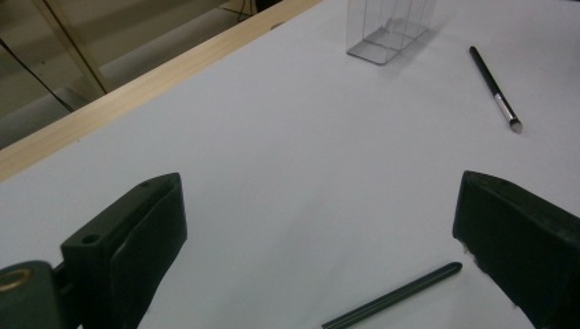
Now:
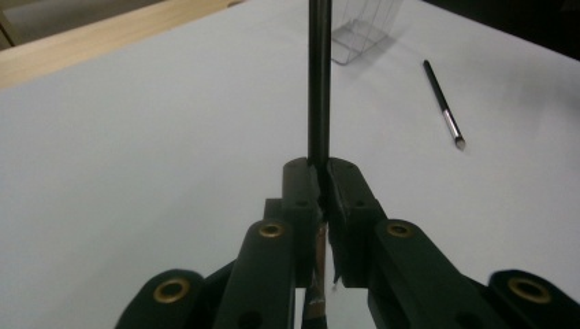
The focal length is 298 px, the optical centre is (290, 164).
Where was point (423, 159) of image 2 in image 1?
[472, 146]
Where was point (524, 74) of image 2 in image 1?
out of view
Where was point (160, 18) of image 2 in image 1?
[214, 50]
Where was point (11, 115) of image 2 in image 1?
[109, 145]
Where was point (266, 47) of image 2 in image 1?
[306, 60]
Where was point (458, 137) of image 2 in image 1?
[514, 120]
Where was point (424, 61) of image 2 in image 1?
[470, 47]
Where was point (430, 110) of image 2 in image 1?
[479, 96]
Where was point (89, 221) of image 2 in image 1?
hidden
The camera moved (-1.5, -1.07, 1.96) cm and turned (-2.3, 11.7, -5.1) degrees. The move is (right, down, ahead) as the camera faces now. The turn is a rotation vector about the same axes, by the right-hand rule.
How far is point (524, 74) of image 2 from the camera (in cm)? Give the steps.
In image 1: out of view, so can't triangulate
Estimated depth: about 41.2 cm
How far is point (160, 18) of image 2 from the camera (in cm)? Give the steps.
In image 1: (214, 50)
Lens distortion: small
With the camera's turn undone = (214, 50) rotated by (2.3, -11.7, 5.1) degrees = (155, 17)
Parallax in x = 155 - 160 = -5 px, too small to triangulate
Estimated depth: about 40.7 cm
